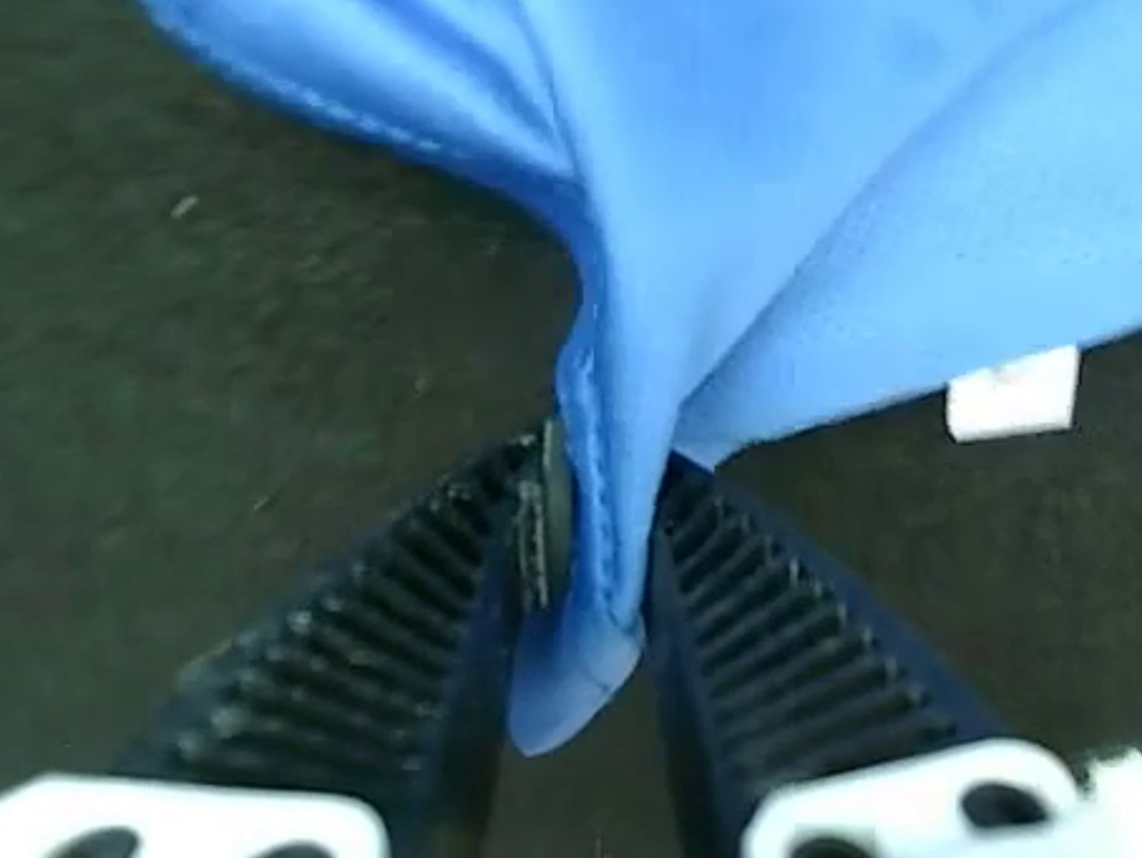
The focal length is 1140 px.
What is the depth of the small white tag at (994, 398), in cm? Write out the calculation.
Actual span ≈ 1.9 cm
Endpoints: (946, 405), (1076, 387)
Apparent span = √((1076 − 946)² + (405 − 387)²) = 131 px
Distance = focal length × actual span / apparent span = 1140 × 1.9 / 131 = 16.5 cm
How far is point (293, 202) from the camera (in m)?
0.16
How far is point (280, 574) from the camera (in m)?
0.19
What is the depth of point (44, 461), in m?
0.18
